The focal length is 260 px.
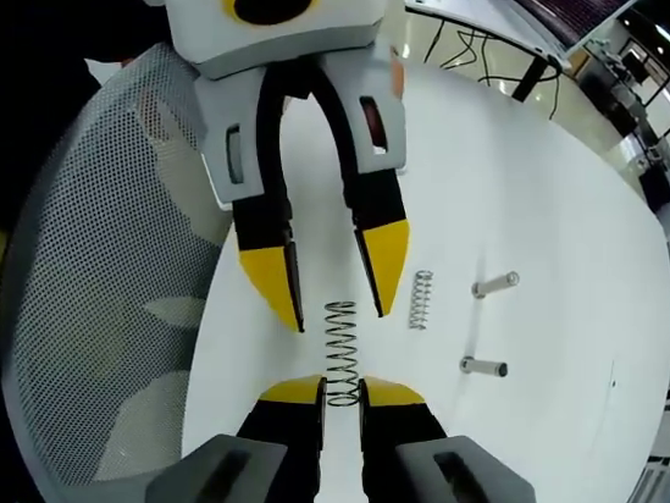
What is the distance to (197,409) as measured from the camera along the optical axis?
0.18 metres

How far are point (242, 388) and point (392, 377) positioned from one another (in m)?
0.13

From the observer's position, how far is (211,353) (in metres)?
0.20

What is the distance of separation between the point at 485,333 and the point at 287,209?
0.712 feet

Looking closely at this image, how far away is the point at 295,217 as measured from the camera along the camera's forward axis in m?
0.24

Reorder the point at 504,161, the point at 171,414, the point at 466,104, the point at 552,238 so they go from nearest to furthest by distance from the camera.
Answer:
the point at 171,414 < the point at 552,238 < the point at 504,161 < the point at 466,104

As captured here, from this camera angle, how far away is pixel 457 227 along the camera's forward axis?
0.25 m

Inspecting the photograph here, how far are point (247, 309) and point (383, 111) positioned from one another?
189mm

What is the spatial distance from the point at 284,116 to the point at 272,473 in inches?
13.31

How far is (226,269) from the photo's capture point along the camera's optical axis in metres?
0.23

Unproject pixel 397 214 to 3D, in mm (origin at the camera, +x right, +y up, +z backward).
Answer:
(26, 16, -107)

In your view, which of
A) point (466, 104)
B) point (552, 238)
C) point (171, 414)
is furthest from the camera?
point (466, 104)

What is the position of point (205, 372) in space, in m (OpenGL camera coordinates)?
(-0.118, -0.109, -0.195)

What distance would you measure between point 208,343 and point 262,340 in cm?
5.4

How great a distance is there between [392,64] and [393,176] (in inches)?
2.15

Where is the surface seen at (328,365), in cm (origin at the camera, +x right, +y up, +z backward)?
(-0.5, -9.5, -20.2)

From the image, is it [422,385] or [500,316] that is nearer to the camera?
[422,385]

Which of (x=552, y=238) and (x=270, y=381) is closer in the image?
(x=270, y=381)

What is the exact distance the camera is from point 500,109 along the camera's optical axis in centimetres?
32.7

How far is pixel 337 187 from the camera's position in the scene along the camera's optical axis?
0.26m

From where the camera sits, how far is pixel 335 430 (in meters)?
0.18

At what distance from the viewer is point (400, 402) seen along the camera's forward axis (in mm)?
80

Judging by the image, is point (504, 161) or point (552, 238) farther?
point (504, 161)
